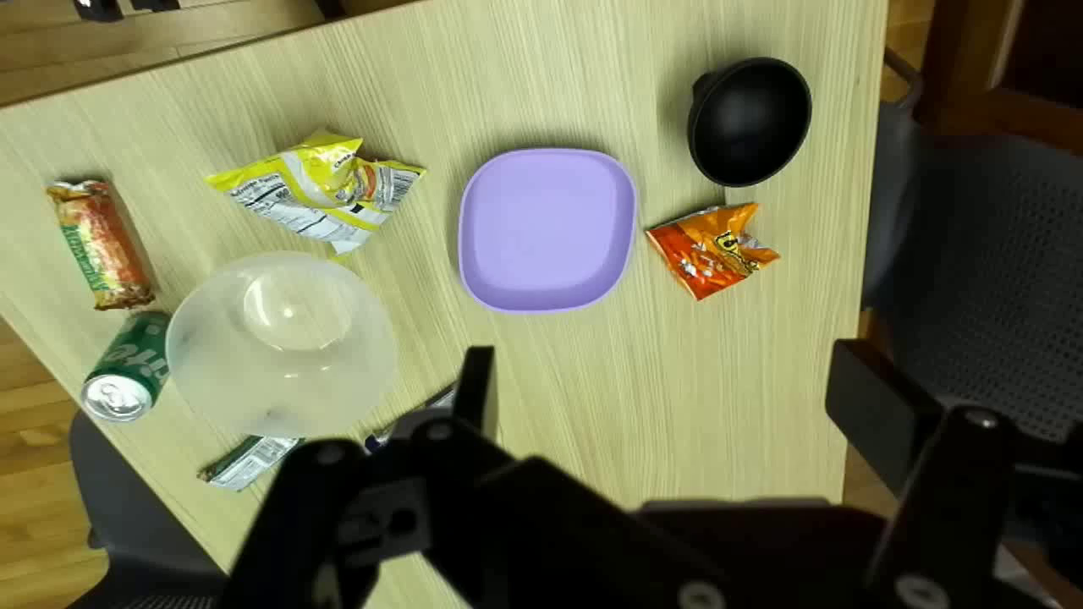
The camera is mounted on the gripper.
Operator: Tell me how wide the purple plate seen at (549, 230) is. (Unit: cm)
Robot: 18.7 cm.
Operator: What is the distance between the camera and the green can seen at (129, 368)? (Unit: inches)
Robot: 21.2 in.
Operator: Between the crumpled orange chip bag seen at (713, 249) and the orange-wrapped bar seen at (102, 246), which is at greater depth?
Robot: The crumpled orange chip bag.
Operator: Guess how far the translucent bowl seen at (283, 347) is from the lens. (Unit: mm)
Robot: 669 mm.
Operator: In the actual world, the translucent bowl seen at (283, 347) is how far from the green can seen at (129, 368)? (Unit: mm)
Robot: 152 mm.
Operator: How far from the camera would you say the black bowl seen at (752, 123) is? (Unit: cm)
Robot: 62.9 cm.
